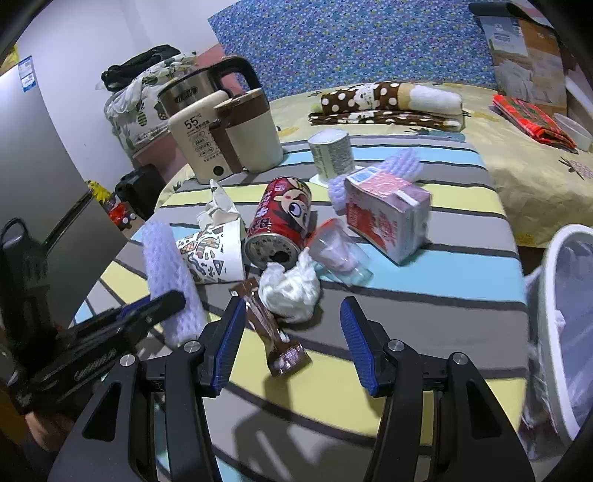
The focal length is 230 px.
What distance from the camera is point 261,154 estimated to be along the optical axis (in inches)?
13.92

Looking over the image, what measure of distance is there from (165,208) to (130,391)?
44.8cm

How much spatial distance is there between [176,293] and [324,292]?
4.59 inches

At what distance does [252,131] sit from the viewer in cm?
32.2

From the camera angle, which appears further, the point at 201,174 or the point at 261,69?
the point at 261,69

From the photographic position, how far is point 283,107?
1.05 metres

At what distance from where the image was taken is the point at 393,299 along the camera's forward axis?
0.15 meters

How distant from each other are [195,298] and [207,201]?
233 millimetres

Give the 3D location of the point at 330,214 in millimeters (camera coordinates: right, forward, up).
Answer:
(43, 241, 34)

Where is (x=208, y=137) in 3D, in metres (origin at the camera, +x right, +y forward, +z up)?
(-0.146, 0.357, 0.193)

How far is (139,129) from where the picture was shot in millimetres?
881

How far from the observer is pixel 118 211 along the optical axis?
973 mm

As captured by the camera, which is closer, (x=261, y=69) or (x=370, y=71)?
(x=370, y=71)

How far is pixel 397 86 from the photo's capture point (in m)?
0.49

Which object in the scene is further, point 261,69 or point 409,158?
point 261,69

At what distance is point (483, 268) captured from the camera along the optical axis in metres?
0.13

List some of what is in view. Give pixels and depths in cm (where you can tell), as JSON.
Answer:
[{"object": "crumpled tissue", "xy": [289, 287], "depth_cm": 14.3}, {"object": "brown snack wrapper", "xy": [272, 330], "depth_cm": 15.1}, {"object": "pink carton", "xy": [389, 219], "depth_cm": 15.2}, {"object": "clear plastic cup", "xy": [337, 252]}, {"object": "white bin", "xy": [556, 334]}]

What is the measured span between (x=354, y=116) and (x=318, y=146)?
511 millimetres
